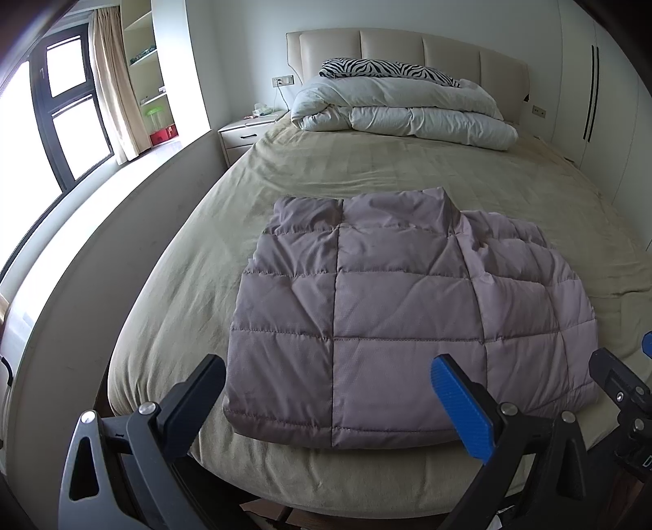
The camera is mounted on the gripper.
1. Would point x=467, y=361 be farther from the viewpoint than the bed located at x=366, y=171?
Nope.
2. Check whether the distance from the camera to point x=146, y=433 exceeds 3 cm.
Yep.
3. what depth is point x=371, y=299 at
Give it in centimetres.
22.8 cm.
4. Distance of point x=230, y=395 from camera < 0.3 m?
Yep.
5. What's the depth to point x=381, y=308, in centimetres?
22.1 cm.
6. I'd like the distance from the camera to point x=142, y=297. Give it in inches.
14.5 in.
